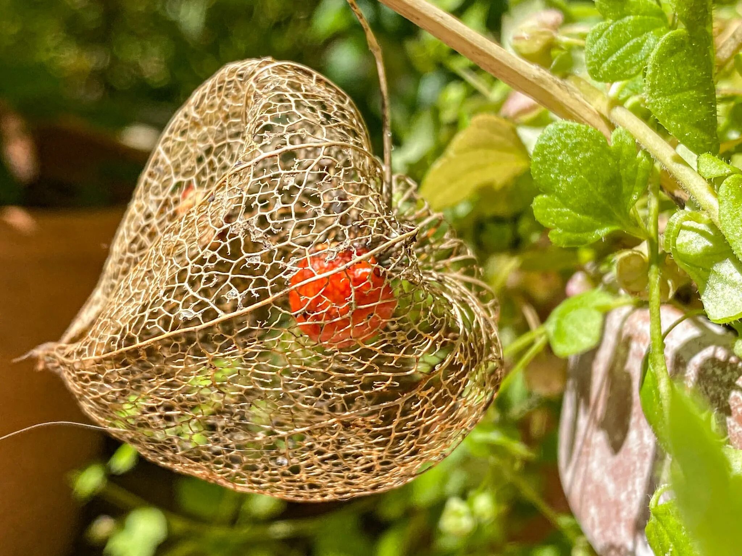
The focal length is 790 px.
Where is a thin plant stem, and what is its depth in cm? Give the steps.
Position in the image: (656, 297)
Edge pixels: (654, 173), (665, 420)
Size in pixels = sqrt((665 - 654)^2 + (420 - 173)^2) = 247 px
Actual size: about 2.6 cm
Distance = focal length * actual size / size in pixels = 790 * 2.6 / 247 = 8.3 cm
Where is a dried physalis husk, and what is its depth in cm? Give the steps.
Position in the image: (281, 303)
Edge pixels: (174, 118), (392, 485)
Size in pixels = sqrt((392 - 174)^2 + (485 - 118)^2) = 427 px
Actual size: about 5.1 cm
Distance = focal length * actual size / size in pixels = 790 * 5.1 / 427 = 9.4 cm
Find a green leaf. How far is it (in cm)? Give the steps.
Position in the image: (683, 91)
Edge pixels: (668, 33), (700, 152)
Size in pixels = sqrt((700 - 668)^2 + (152 - 33)^2) = 123 px
Actual size: about 1.2 cm
Distance = focal length * actual size / size in pixels = 790 * 1.2 / 123 = 7.7 cm
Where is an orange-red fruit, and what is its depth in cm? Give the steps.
Position in the image: (341, 298)
Edge pixels: (289, 291), (396, 305)
Size in pixels = sqrt((396 - 289)^2 + (305 - 291)^2) = 108 px
Actual size: about 1.2 cm
Distance = focal length * actual size / size in pixels = 790 * 1.2 / 108 = 8.8 cm
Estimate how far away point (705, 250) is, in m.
0.08
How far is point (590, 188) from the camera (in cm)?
8.3
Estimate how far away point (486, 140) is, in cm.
11.1
